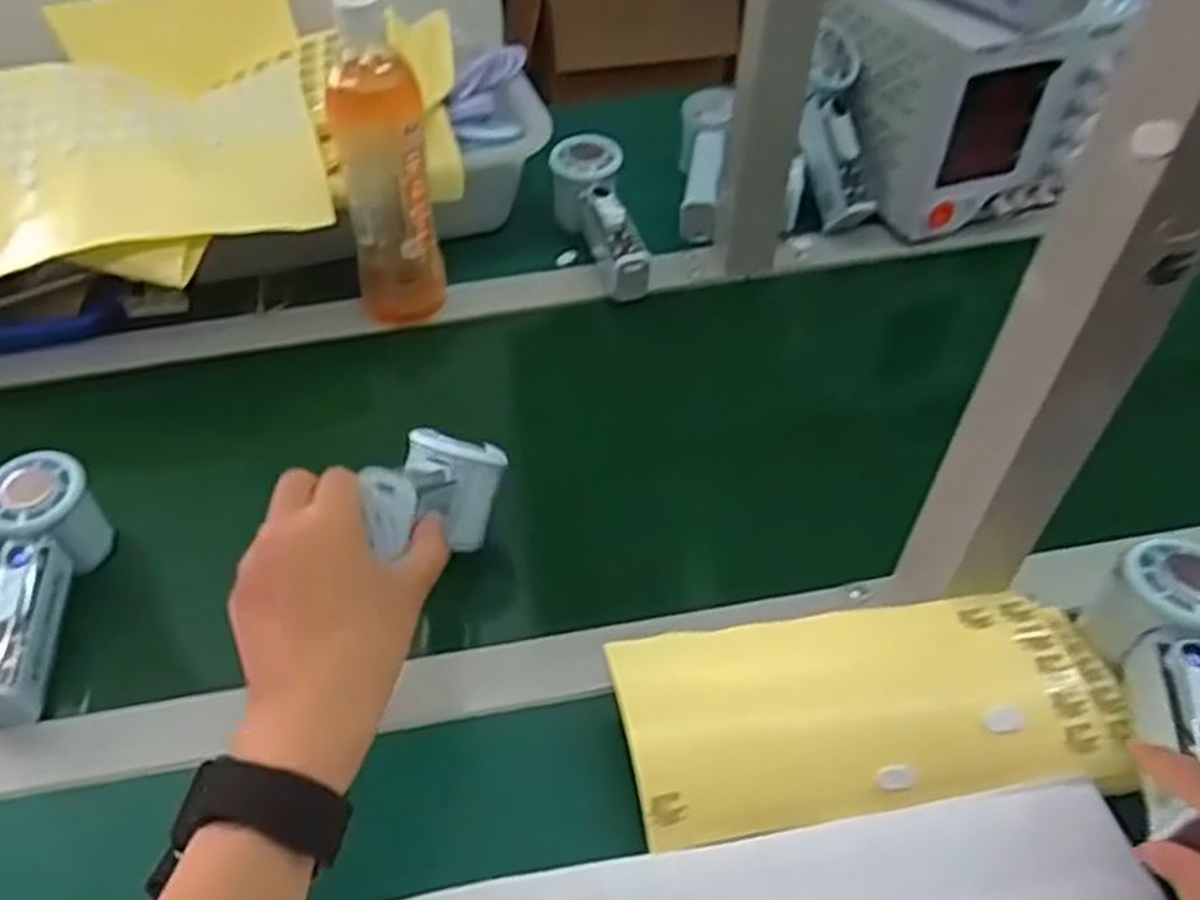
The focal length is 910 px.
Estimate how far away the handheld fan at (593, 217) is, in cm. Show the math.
Endpoints: (575, 134), (620, 303)
Actual size ≈ 13.8 cm
Size in pixels = √((620 − 575)² + (303 − 134)²) = 175 px
Depth = focal length × actual size / size in pixels = 910 × 13.8 / 175 = 71.8 cm
